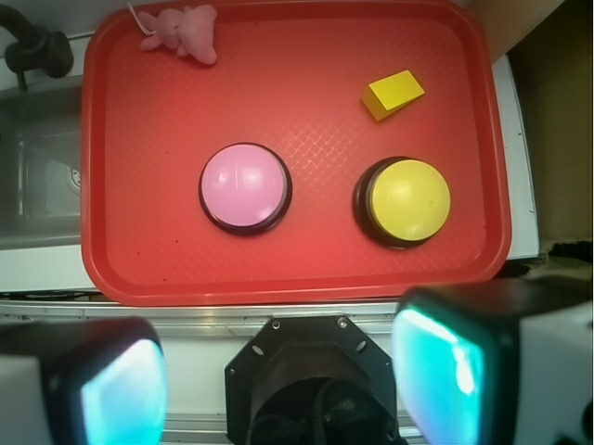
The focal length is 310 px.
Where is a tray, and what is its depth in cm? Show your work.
Position in the image: (297, 279)
Endpoints: (82, 155), (502, 146)
Size in pixels = sqrt((502 - 82)^2 + (155 - 146)^2) = 420 px
True size ≈ 43.2 cm
Depth = focal length * true size / size in pixels = 310 * 43.2 / 420 = 31.9 cm
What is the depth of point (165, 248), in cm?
31.3
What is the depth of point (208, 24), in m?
0.305
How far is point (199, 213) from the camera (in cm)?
31.5
